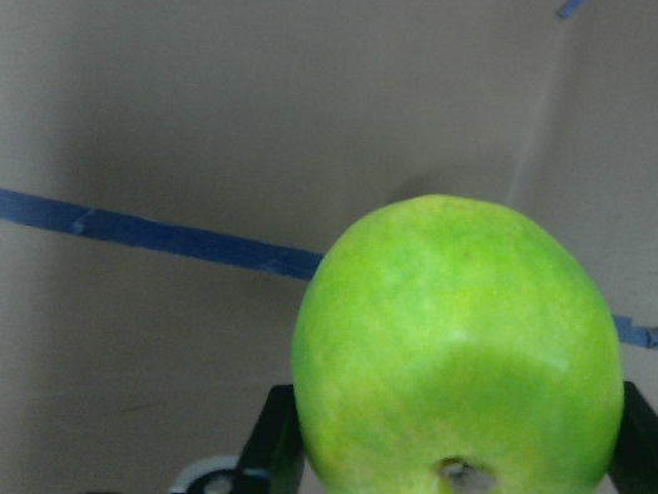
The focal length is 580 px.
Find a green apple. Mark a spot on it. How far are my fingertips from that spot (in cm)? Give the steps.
Where the fingertips would meet: at (449, 403), depth: about 16.0 cm
Green apple: at (458, 361), depth: about 11.0 cm
Ahead = object depth - fingertip depth = 11.0 - 16.0 = -5.0 cm
Right of the fingertips: about -0.2 cm
Down from the fingertips: about -2.6 cm
Total distance = sqrt(ahead^2 + right^2 + down^2) = sqrt((-5.0)^2 + (-0.2)^2 + (-2.6)^2) = 5.6 cm
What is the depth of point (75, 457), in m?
0.200
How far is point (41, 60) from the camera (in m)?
0.174
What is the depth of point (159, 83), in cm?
17.9
